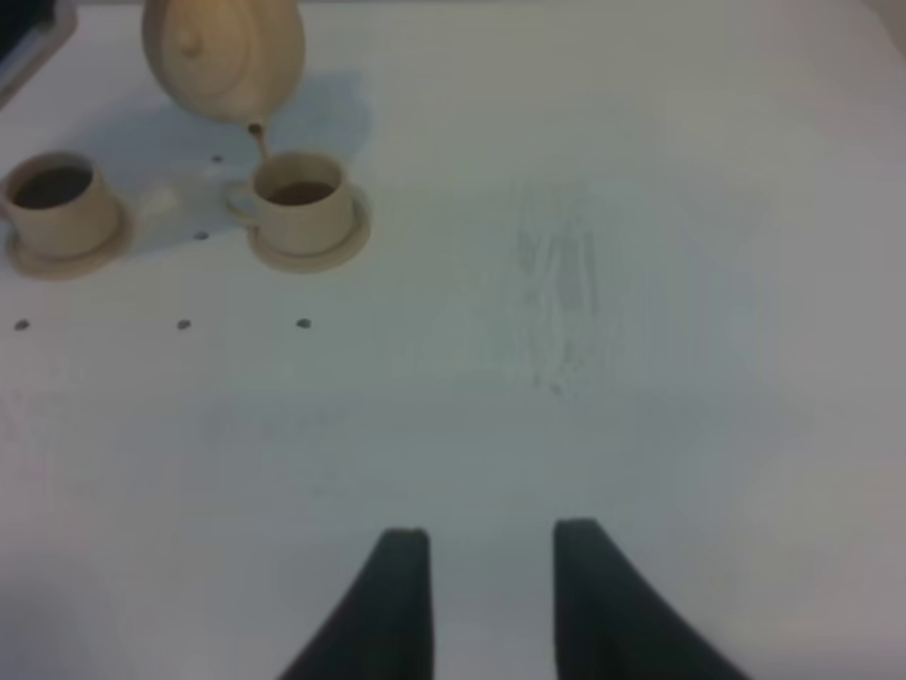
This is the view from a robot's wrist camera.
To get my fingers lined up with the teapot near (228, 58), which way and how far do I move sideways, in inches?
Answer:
4.5 in to the left, roughly.
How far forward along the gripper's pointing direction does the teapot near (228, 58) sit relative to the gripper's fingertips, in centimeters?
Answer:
Something like 35.2 cm.
